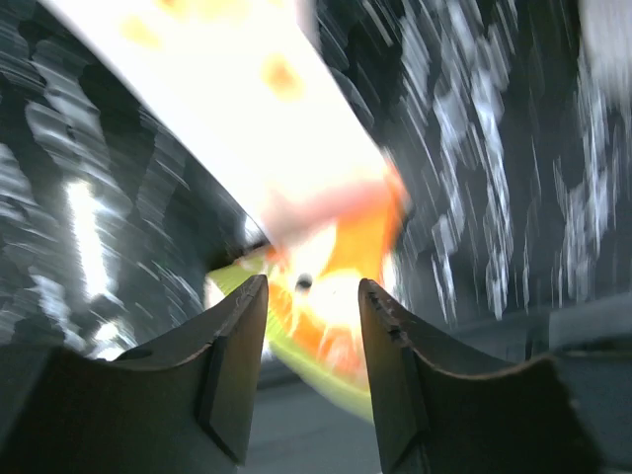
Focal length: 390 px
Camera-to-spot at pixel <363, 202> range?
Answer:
12.7 inches
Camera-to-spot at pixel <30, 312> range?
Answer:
10.2 inches
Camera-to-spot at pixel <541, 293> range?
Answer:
16.0 inches
